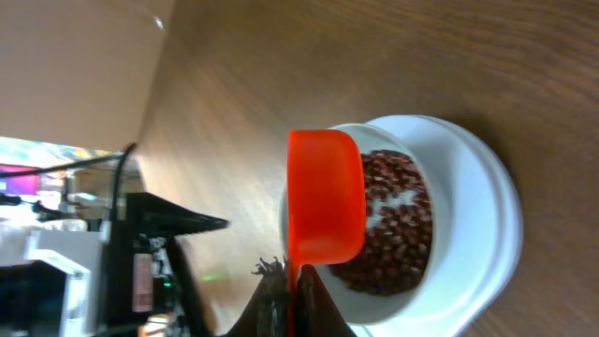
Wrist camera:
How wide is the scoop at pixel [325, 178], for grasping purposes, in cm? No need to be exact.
3cm.
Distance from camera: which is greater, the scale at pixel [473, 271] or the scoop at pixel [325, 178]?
The scale.
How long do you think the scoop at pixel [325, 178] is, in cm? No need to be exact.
5cm.
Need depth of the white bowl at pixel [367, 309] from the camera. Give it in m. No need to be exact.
0.19m.
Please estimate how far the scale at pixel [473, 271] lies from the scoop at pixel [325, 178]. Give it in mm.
127mm.
